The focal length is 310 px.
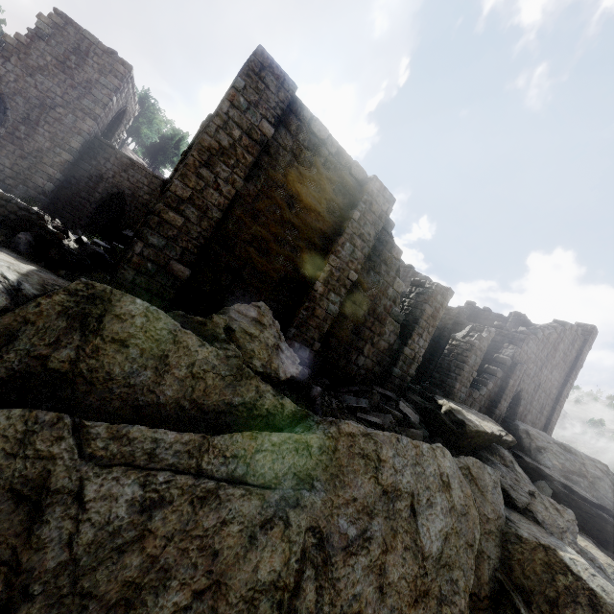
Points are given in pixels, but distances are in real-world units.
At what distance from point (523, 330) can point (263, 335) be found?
746 inches

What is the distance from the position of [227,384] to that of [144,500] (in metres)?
2.32

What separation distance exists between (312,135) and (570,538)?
46.8 ft

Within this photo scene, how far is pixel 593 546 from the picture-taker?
11180 mm

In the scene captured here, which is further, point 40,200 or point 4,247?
point 40,200

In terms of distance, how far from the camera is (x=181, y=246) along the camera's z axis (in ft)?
24.6

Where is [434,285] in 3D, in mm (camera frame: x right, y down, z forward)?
(5373, -912, 12977)

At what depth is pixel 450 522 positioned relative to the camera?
6.73 meters

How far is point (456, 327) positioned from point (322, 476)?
2002cm

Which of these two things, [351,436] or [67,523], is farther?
[351,436]

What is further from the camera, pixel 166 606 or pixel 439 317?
pixel 439 317

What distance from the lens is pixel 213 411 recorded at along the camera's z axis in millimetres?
5867

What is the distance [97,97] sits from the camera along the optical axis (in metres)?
18.3

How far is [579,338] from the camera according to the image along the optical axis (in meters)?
23.8

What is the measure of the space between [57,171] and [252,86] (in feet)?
55.8

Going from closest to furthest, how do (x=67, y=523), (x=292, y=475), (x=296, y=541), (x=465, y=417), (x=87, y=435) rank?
(x=67, y=523), (x=87, y=435), (x=296, y=541), (x=292, y=475), (x=465, y=417)

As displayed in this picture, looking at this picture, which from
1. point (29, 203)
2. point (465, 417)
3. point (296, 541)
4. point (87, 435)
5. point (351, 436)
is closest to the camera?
point (87, 435)

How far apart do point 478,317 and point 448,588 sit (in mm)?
29855

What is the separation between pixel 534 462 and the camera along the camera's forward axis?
15539mm

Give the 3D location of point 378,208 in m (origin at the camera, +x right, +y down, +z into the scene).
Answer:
(2.41, -3.32, 10.37)

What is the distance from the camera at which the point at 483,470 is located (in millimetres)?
9031

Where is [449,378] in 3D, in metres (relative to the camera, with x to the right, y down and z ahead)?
(7.17, 3.60, 15.46)

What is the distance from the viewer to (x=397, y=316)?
12398 millimetres
